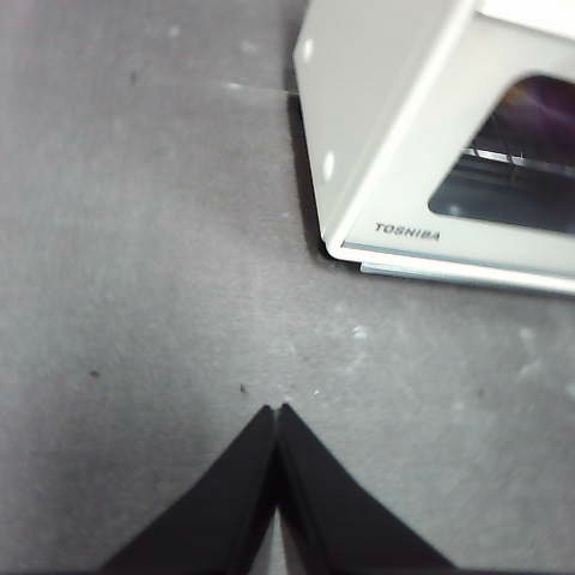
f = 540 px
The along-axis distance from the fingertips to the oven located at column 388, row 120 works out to 16.2 centimetres.
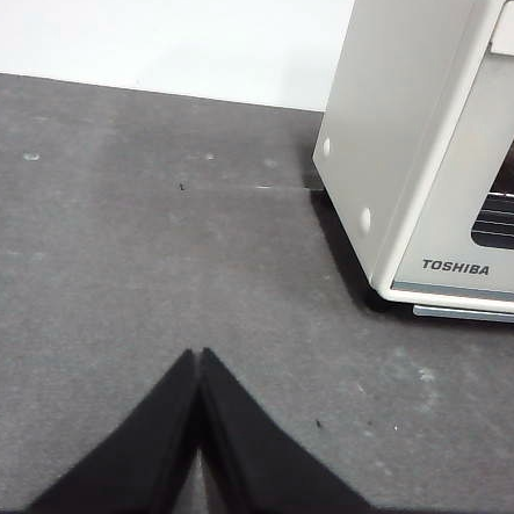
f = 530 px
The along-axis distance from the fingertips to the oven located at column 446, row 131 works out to 16.6 centimetres.
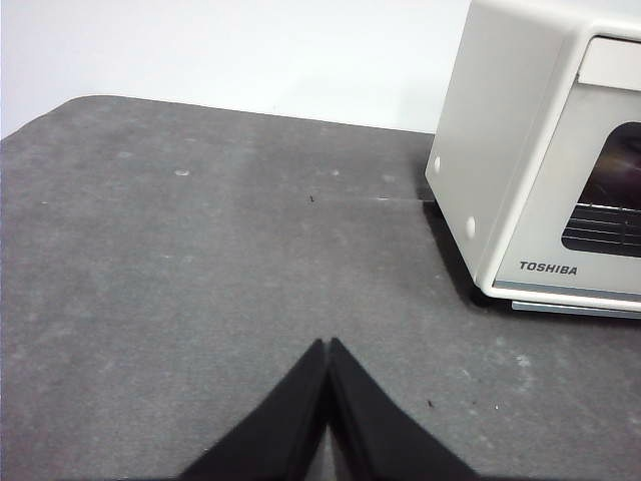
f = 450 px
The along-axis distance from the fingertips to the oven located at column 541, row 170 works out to 16.9 centimetres.
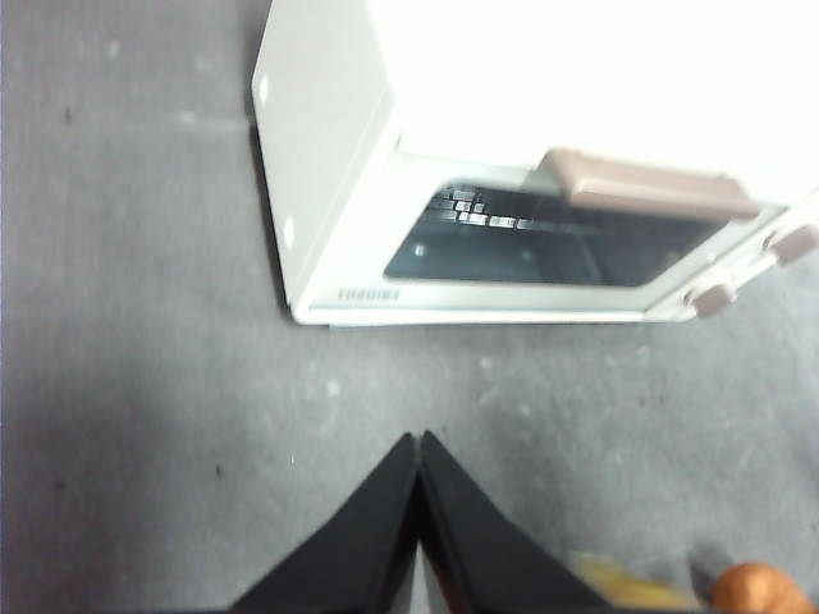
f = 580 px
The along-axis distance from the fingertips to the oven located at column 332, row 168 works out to 18.9 centimetres.
